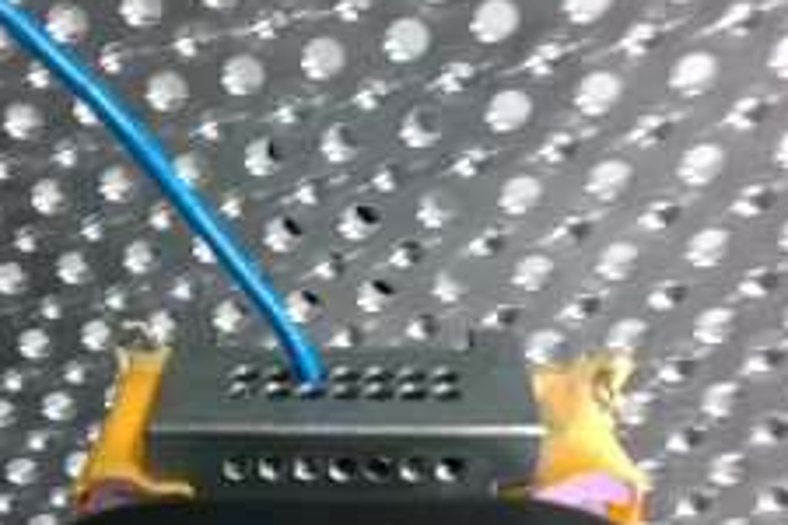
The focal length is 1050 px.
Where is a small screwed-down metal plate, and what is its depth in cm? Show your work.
Position in the image: (418, 425)
Edges: (152, 414), (537, 414)
Span in pixels = 537 - 152 = 385 px
Physical span ~ 4.0 cm
Depth = focal length * physical span / span in pixels = 1050 * 4.0 / 385 = 10.9 cm
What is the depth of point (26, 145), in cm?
26.8
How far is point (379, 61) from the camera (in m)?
0.242
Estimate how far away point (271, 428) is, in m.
0.108
